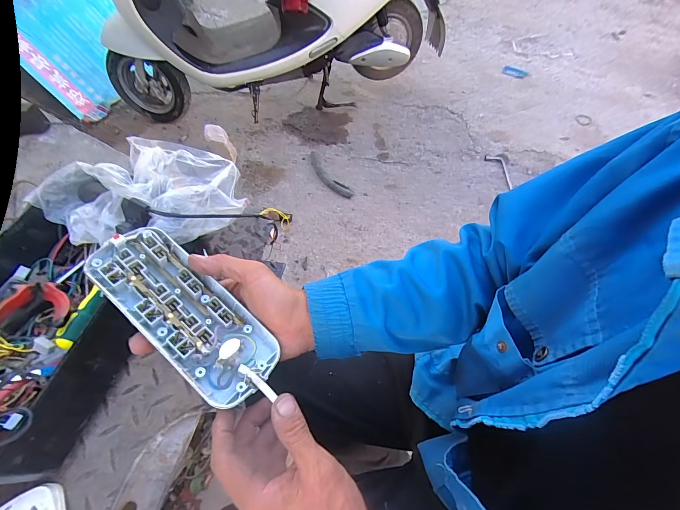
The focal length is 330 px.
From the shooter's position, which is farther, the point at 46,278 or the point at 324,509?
the point at 46,278

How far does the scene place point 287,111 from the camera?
1898 millimetres

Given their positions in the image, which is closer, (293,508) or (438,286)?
(293,508)

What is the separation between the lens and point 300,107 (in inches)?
75.52

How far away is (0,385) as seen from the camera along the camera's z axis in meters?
0.32

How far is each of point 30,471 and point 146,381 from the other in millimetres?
116

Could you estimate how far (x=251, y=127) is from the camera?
6.001 ft

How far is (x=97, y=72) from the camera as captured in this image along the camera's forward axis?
2206 mm

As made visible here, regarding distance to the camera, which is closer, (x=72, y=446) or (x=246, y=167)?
(x=72, y=446)

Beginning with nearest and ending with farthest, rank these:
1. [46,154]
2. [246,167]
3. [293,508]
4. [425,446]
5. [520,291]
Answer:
[293,508] < [520,291] < [425,446] < [46,154] < [246,167]

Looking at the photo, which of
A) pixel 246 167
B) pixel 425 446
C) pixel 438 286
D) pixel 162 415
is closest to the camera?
pixel 438 286

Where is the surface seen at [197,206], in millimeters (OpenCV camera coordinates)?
(-184, -62, 431)

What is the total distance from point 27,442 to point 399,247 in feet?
3.77

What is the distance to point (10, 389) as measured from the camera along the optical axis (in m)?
0.32

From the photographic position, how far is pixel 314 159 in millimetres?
1608

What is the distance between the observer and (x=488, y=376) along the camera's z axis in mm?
333

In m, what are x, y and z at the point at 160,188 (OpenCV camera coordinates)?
(-0.234, -0.086, 0.432)

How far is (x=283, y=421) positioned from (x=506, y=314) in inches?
8.70

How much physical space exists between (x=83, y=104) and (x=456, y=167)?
2301 mm

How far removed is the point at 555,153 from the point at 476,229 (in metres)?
1.65

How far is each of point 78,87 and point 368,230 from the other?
2.17 meters

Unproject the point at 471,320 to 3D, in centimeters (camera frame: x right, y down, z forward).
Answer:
(13.6, 6.8, 34.6)

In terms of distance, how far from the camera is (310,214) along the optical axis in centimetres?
141.9
